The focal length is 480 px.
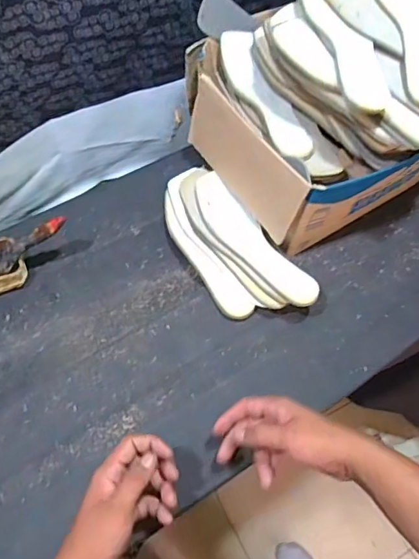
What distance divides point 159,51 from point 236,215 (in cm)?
39.2

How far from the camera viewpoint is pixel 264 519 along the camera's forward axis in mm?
1414

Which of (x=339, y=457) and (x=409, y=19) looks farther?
(x=409, y=19)

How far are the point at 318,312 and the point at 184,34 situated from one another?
0.55m

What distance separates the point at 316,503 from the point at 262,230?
101.1 centimetres

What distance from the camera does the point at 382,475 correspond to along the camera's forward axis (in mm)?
475

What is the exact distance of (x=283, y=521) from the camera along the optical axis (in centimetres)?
140.6

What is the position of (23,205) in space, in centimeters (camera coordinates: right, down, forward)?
(-38.9, -15.4, 99.2)

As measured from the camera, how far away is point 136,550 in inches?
52.11

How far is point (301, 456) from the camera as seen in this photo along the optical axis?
50.6cm

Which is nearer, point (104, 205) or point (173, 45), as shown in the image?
point (104, 205)

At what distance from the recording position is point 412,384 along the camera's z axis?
4.109 feet

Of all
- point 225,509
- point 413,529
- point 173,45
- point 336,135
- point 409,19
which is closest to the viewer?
point 413,529

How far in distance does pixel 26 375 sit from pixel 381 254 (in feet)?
1.81

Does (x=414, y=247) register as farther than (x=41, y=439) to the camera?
Yes

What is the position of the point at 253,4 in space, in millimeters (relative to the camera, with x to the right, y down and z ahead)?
(84, -533, 923)

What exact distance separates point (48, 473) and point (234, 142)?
482 mm

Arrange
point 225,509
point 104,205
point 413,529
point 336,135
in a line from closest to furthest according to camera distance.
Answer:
point 413,529, point 336,135, point 104,205, point 225,509

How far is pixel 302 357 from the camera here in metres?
0.67

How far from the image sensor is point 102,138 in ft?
3.26

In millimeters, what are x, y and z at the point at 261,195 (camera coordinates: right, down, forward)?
(71, -117, 664)

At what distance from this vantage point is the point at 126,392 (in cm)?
63.1

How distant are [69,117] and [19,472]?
634 mm
